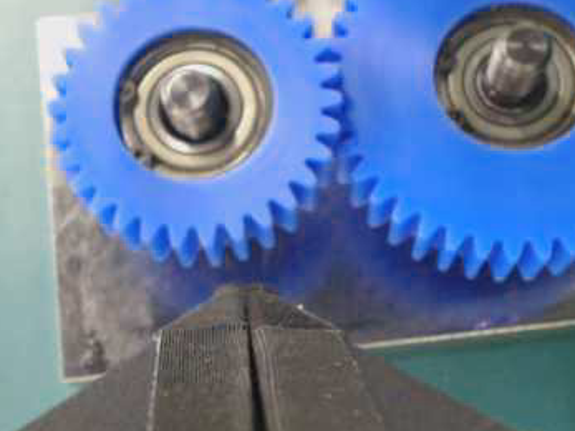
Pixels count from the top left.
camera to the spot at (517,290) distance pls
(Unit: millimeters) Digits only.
269

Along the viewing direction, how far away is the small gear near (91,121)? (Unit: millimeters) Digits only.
230

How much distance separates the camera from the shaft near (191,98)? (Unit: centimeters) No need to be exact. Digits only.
22

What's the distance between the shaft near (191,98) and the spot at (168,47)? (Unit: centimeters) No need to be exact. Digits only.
2

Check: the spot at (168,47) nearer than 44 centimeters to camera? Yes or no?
yes

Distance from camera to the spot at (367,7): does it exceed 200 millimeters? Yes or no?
yes

